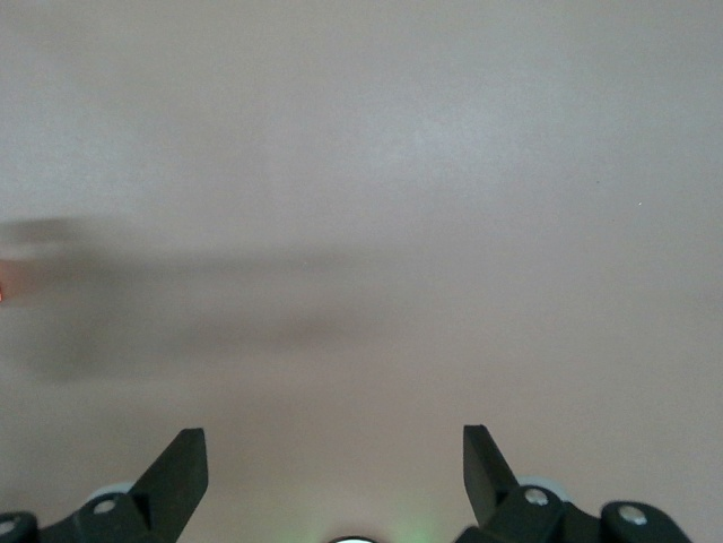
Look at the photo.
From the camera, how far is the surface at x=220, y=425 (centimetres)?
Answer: 67.1 cm, roughly.
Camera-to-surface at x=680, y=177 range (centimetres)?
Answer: That's 57.2 cm.
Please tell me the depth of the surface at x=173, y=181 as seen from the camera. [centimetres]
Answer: I'd say 59.4 cm.
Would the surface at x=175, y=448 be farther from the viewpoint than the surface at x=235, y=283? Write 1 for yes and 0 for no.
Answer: 0
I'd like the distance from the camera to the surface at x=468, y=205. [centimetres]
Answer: I'd estimate 58.9 cm.
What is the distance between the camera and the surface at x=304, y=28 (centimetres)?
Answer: Looks like 54.9 cm.
